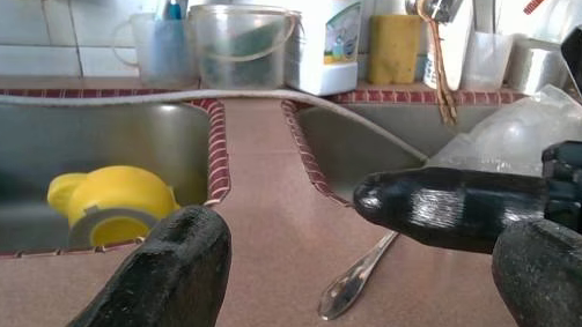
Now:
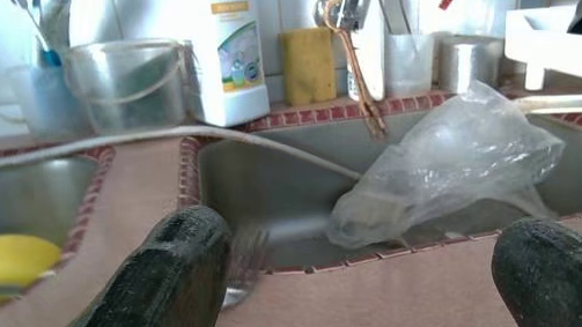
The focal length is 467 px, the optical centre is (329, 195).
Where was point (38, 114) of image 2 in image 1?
[153, 61]
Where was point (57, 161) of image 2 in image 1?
[165, 106]
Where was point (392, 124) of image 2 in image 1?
[463, 114]
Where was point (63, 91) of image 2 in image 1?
[177, 43]
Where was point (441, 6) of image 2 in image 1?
[525, 10]
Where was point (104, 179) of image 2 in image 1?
[224, 128]
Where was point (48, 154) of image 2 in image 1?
[160, 98]
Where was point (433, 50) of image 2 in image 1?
[510, 50]
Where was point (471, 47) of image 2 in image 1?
[546, 53]
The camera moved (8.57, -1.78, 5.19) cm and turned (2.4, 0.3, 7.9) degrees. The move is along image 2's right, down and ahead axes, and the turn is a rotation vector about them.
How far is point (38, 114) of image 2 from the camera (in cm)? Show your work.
Same point in image 1: (153, 61)
Lens distortion: small
With the camera's turn undone = (153, 61) rotated by (-2.4, -0.3, -7.9) degrees = (137, 107)
Shift in x = 137 - 38 = 99 px
Pixels from centre = 137 - 329 = -192 px
Depth = (focal length * move right - pixels from centre * move ahead) / shift = (467 * 8.57 - (-192) * 5.19) / 99 = (4002.19 - (-996.48)) / 99 = 4998.67 / 99 = 50.5 cm
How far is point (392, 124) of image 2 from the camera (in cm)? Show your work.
Same point in image 1: (463, 114)
Lens distortion: small
With the camera's turn undone = (463, 114) rotated by (-2.4, -0.3, -7.9) degrees = (448, 117)
Shift in x = 448 - 392 = 56 px
Pixels from centre = 448 - 329 = 119 px
Depth = (focal length * move right - pixels from centre * move ahead) / shift = (467 * 8.57 - 119 * 5.19) / 56 = (4002.19 - 617.61) / 56 = 3384.58 / 56 = 60.4 cm
